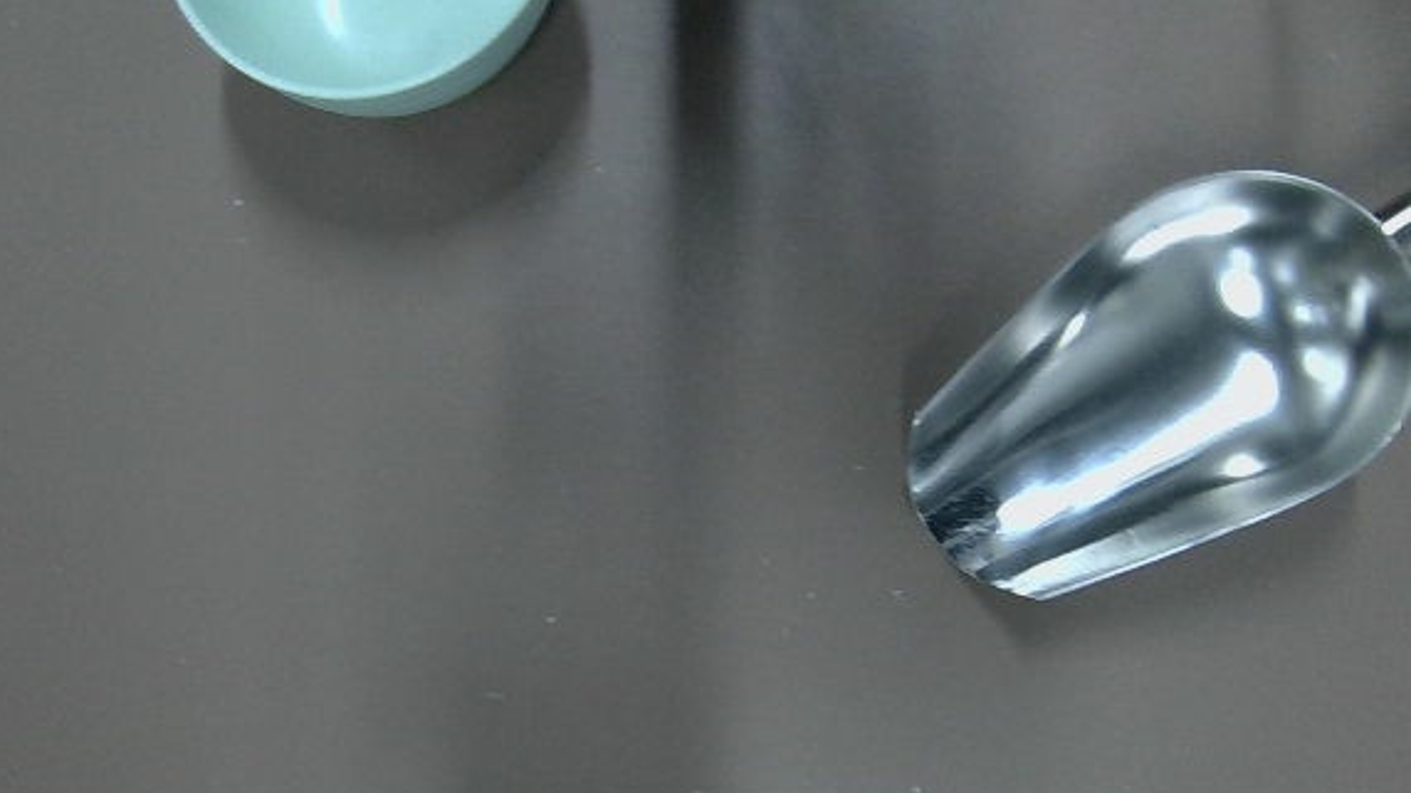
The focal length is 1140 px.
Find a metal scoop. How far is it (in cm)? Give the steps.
Position in the image: (1209, 369)
Edges: (1112, 227), (1231, 530)
Apparent span = sqrt((1231 - 1112)**2 + (530 - 227)**2) = 326 px
Physical span ~ 9.8 cm
Distance = focal length * physical span / apparent span = 1140 * 9.8 / 326 = 34.3 cm
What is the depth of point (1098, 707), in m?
0.367
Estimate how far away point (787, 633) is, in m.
0.381
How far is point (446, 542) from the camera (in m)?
0.397
